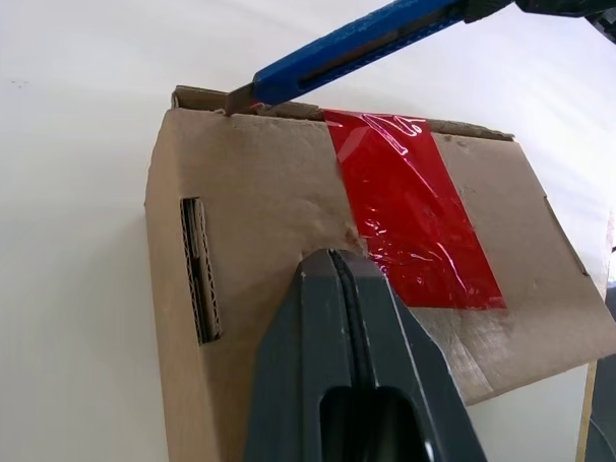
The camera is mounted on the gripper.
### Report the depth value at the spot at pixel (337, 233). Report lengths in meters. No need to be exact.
0.11

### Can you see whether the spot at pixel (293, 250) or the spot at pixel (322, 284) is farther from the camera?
spot at pixel (293, 250)

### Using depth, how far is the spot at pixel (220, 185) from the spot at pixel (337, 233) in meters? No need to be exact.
0.03

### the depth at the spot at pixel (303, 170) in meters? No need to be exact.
0.11

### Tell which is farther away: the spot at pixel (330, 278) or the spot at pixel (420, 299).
spot at pixel (420, 299)

